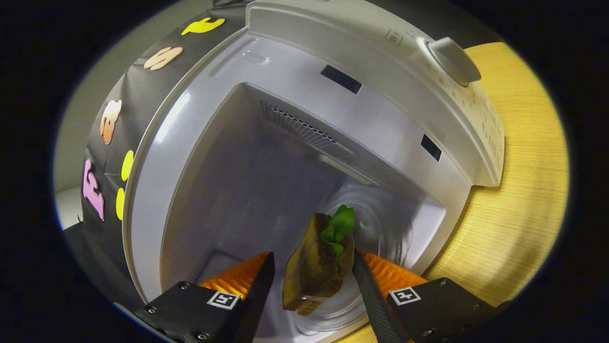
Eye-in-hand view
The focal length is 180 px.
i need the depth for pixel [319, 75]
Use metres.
0.078 m

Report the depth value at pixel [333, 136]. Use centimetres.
10.2 cm

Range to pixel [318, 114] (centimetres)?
8.4 cm

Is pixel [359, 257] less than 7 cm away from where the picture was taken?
nope

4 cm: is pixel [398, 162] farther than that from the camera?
yep

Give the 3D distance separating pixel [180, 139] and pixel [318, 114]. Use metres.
0.071 m

